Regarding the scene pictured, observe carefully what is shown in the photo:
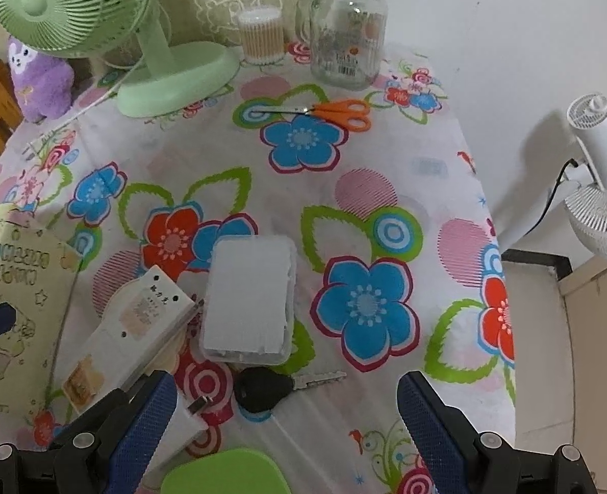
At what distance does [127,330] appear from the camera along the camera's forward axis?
0.597ft

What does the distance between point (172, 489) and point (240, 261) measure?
0.552 ft

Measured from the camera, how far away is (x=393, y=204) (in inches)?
10.34

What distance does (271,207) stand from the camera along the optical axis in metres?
0.26

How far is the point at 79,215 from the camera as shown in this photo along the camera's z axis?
266 millimetres

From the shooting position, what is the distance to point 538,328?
93.0 cm

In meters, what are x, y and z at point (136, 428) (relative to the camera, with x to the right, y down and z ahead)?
(-0.047, 0.050, 0.069)

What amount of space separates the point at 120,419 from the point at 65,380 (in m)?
0.16

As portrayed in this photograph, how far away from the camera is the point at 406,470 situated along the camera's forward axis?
0.17m

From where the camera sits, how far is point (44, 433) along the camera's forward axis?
16.5 centimetres

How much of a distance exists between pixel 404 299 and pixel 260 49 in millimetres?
354

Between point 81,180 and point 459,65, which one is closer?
point 81,180

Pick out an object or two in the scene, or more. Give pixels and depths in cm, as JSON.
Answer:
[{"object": "flowered tablecloth", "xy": [365, 186], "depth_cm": 27.0}, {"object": "black key", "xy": [263, 391], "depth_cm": 18.8}]

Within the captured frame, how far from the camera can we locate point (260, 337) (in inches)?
7.13

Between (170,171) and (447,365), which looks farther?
(170,171)

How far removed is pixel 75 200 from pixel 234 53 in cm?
28.6

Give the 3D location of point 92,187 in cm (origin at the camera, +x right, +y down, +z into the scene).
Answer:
(-22.6, -7.3, 28.3)

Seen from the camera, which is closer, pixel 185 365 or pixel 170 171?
pixel 185 365
